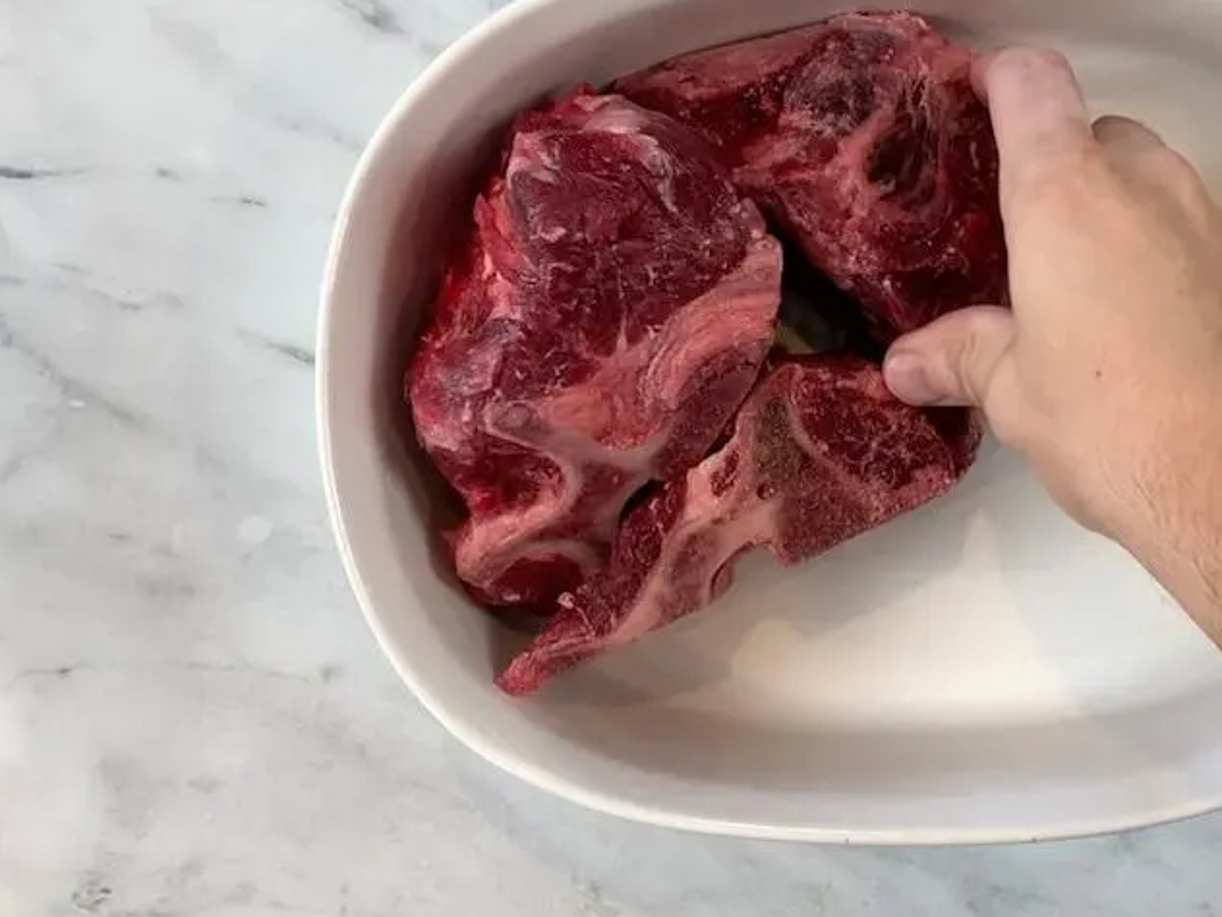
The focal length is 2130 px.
How far is the raw beef bone at (588, 337) away from point (795, 59), in centimetres? Just the number. -> 9.7
what is distance between point (84, 55) and point (882, 231)
Use centimetres. Just the number. -> 25.2
From the camera, how far is the raw beef bone at (588, 337), in centimetres? Just the number. -> 58.0
Depth to point (795, 59), please. Use centimetres. Just the number. -> 59.7
Could you estimate how far point (971, 664) is from the camera, in centimetres? Just the number. -> 64.6
Checking: how far is point (84, 55) from my camera right now, in centimetres? Just the number. -> 64.4
